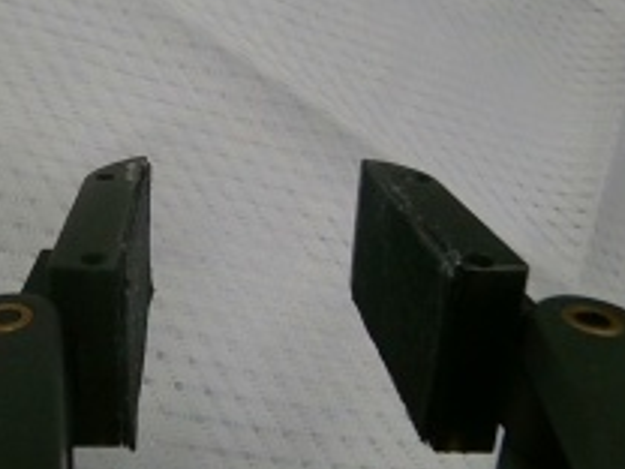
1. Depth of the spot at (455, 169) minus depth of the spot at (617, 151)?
Approx. -41 millimetres
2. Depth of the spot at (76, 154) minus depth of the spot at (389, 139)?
Approx. -48 millimetres
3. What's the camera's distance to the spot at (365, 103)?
Approx. 201 millimetres
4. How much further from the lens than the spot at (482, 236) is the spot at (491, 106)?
Approx. 140 millimetres
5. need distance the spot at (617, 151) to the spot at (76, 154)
Approx. 188 millimetres
